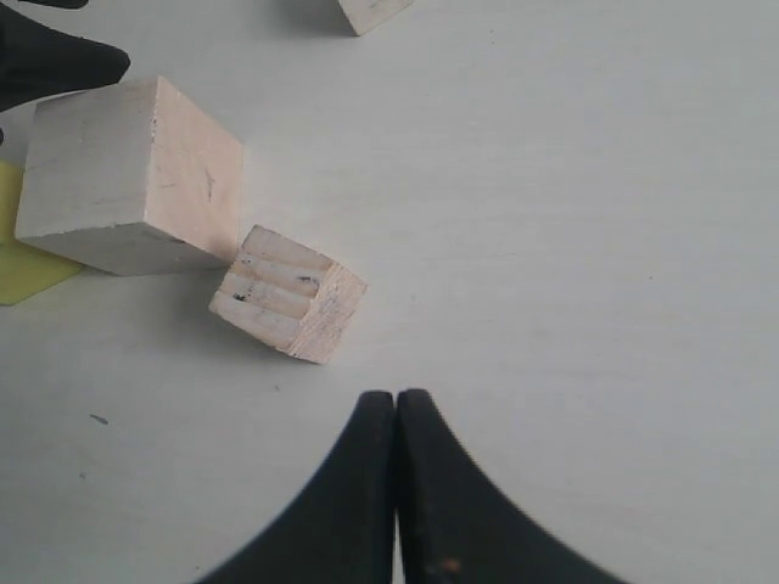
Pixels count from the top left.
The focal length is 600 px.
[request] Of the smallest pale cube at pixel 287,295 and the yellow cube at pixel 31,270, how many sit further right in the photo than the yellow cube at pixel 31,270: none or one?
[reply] One
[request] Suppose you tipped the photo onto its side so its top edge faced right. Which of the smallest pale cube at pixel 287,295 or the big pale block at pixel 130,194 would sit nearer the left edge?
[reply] The smallest pale cube
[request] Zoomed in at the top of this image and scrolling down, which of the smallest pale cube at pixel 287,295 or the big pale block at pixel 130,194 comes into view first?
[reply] The big pale block
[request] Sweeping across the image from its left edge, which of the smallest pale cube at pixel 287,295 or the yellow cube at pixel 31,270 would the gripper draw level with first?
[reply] The yellow cube
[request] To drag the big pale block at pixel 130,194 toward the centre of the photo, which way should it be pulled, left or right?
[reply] Right
